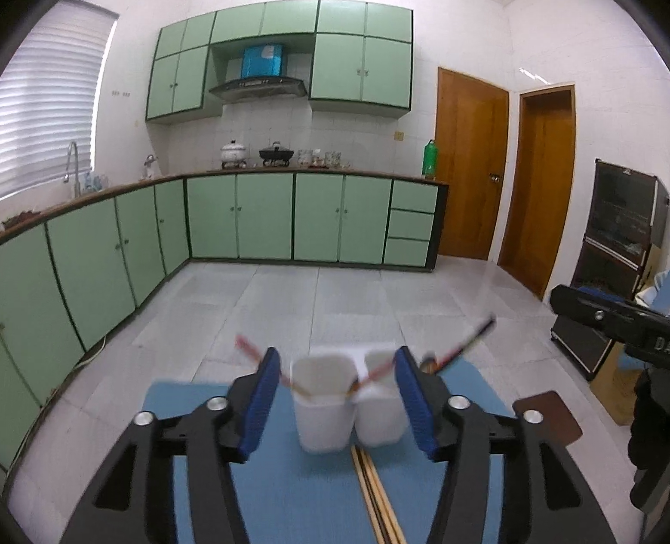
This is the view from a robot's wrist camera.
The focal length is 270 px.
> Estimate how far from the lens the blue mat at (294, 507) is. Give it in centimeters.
20.2 cm or so.
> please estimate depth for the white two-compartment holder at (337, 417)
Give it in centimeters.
Approximately 24.0 cm.
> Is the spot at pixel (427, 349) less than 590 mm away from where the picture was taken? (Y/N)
N
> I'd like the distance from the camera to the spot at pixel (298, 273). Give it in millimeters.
Roughly 2009 mm.
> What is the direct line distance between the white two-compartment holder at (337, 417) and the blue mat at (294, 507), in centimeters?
roughly 12.8 cm
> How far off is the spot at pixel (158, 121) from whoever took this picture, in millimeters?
I'd say 1756 mm.
